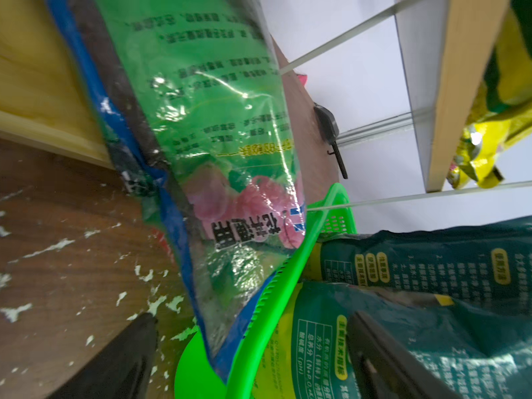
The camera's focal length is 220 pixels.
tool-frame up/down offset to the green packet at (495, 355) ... 5.3 cm down.
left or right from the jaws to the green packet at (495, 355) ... Right.
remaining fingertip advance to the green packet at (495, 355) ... 1.7 cm.
